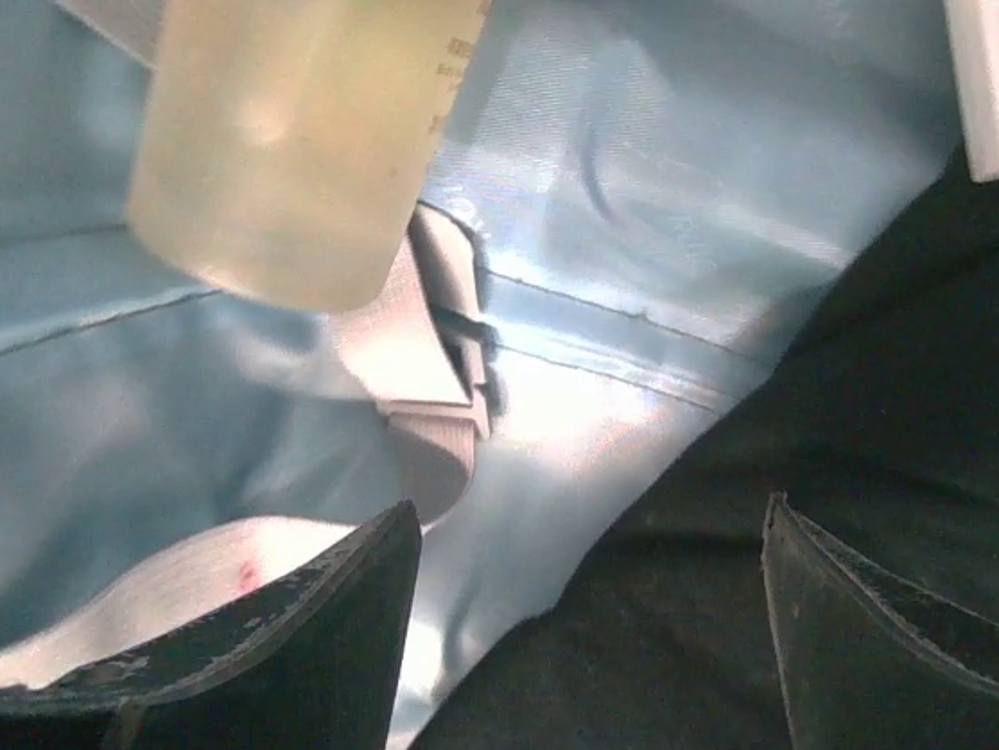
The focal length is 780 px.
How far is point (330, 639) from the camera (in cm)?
9.8
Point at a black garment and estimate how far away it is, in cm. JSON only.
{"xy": [998, 449], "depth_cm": 14.9}
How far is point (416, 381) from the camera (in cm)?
17.9
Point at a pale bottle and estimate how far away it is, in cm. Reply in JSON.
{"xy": [289, 144], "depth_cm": 11.9}
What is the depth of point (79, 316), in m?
0.13
